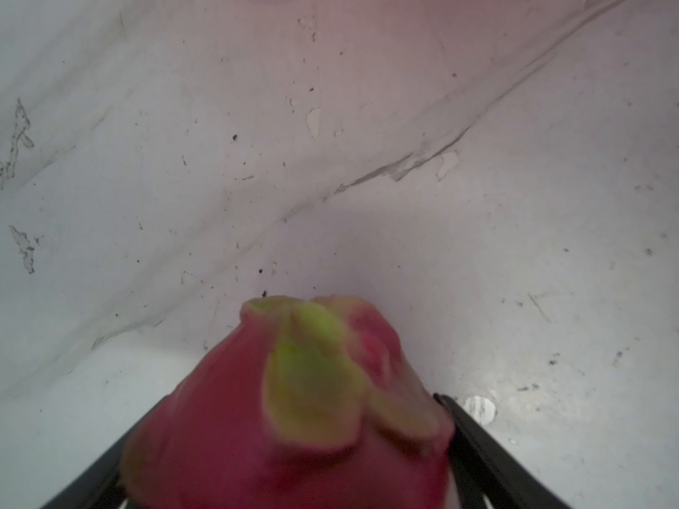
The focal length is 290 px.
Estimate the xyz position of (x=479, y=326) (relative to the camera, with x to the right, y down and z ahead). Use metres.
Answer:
(0.054, 0.027, 0.120)

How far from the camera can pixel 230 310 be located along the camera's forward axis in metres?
0.132

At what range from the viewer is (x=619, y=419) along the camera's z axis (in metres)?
0.117

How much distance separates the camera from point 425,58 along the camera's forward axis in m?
0.113

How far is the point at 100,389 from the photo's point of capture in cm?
14.6

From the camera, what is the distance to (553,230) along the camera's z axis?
11.3 cm

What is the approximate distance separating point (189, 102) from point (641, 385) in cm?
20.9

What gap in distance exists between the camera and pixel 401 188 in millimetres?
118

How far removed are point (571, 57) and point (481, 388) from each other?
4.63 inches

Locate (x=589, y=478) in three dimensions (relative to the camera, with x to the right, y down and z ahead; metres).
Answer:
(0.093, 0.079, 0.120)

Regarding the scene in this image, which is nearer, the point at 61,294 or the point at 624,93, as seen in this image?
the point at 624,93

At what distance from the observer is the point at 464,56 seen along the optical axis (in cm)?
11.2

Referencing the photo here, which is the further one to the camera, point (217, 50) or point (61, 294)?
point (61, 294)

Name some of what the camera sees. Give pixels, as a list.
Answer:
- fruit (283,419)

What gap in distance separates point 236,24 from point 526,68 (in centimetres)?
11.7

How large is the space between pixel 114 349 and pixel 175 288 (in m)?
0.051

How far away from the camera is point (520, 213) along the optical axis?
0.375 ft
